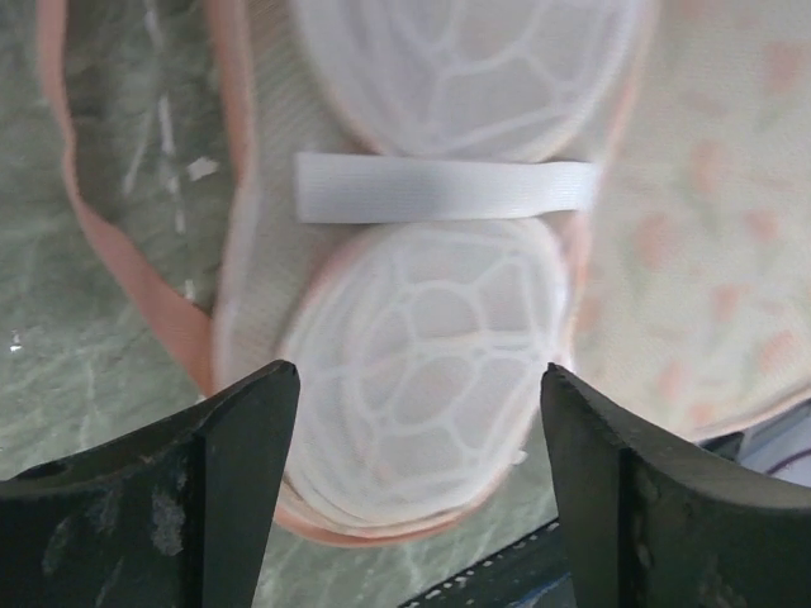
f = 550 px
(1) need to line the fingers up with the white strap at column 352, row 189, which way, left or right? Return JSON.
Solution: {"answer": "left"}
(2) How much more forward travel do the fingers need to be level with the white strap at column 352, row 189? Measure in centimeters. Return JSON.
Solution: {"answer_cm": 7.7}
